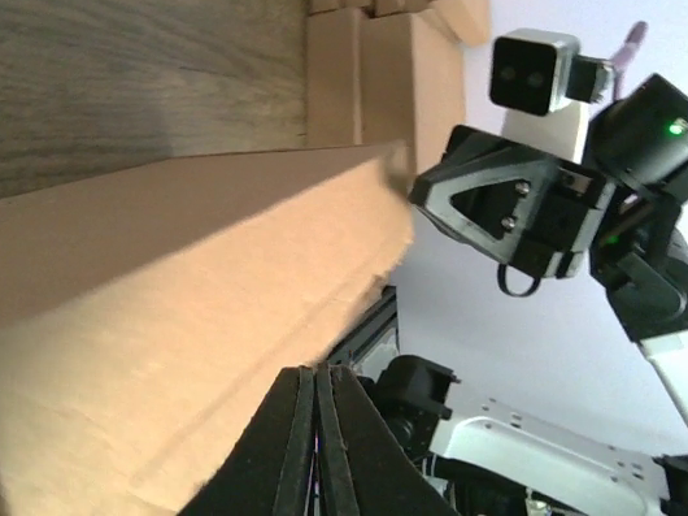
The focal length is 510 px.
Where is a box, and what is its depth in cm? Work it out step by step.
Position in the image: (413, 66)
Endpoints: (413, 14), (413, 172)
Size in pixels = 172 - 14 = 158 px
Real size ≈ 16.5 cm
Depth = focal length · real size / size in pixels = 510 · 16.5 / 158 = 53.3 cm
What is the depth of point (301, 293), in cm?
18.0
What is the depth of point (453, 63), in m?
0.69
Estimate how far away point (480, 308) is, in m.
0.79
